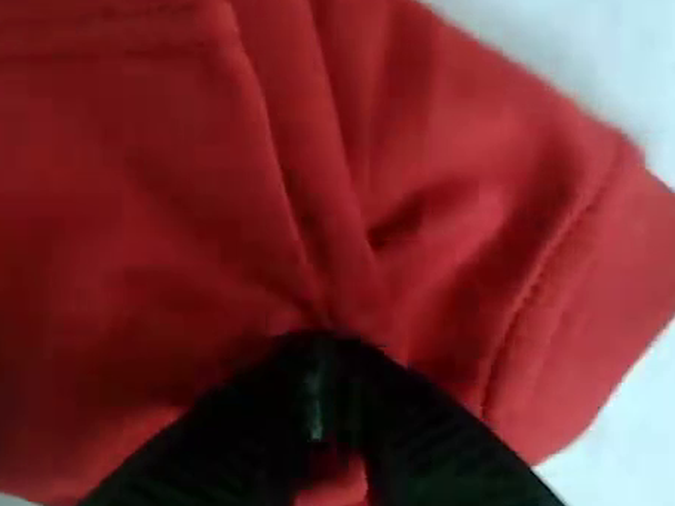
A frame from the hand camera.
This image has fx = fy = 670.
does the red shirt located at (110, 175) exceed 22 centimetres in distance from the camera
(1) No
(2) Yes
(1)
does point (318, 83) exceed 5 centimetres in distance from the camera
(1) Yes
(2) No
(1)
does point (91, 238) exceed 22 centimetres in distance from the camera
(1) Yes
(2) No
(2)
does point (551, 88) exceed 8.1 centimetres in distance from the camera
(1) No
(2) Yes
(2)
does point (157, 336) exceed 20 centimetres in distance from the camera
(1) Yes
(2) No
(2)
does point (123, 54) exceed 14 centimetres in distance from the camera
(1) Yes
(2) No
(2)
